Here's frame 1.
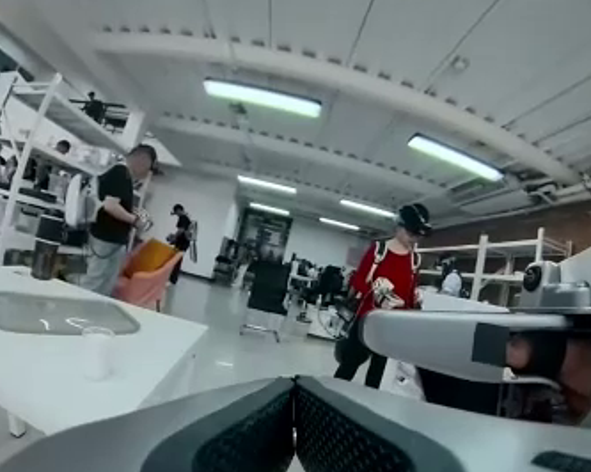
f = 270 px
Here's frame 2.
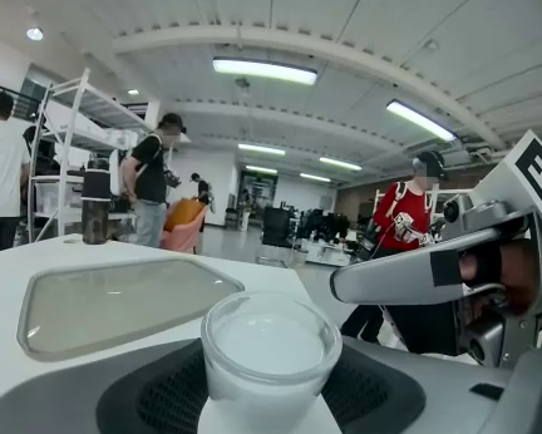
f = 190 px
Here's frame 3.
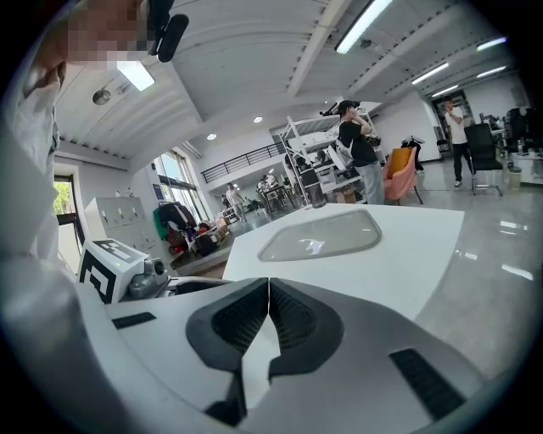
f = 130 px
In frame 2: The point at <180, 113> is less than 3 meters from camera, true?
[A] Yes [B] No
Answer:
B
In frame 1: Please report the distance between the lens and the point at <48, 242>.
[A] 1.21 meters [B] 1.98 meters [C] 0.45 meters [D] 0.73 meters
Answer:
D
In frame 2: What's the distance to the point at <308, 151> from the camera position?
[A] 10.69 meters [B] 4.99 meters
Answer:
B
